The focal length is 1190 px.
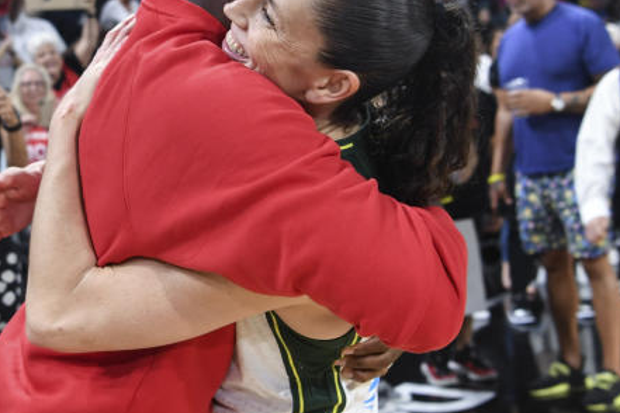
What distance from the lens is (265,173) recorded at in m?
1.22

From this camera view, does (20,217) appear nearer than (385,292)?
No

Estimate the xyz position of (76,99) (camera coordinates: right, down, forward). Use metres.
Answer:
(-0.28, -0.13, 1.42)

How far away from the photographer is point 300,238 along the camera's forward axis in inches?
47.7

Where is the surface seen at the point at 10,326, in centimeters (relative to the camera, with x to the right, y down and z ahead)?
(-41, 16, 159)

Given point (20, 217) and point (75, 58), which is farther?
point (75, 58)

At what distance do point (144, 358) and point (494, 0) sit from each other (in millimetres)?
13537

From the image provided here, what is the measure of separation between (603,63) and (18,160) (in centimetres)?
267

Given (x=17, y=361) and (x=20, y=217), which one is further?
(x=20, y=217)

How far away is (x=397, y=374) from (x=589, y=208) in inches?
40.4

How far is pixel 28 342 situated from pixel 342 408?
407 millimetres

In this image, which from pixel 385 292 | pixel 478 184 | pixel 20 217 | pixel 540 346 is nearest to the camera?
pixel 385 292

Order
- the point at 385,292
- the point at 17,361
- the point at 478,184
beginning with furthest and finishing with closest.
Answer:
1. the point at 478,184
2. the point at 17,361
3. the point at 385,292

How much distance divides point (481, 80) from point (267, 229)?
6.16 metres

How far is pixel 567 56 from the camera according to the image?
5487 millimetres

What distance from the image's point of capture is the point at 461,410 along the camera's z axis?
17.6ft

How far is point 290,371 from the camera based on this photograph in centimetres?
147

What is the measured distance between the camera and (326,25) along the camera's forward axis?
1.32m

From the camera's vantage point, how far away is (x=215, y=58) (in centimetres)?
133

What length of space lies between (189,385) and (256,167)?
329 millimetres

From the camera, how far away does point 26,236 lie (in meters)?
5.54

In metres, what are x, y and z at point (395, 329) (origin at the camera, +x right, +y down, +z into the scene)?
(0.09, 0.13, 1.28)

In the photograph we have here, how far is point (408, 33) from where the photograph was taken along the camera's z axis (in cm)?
136
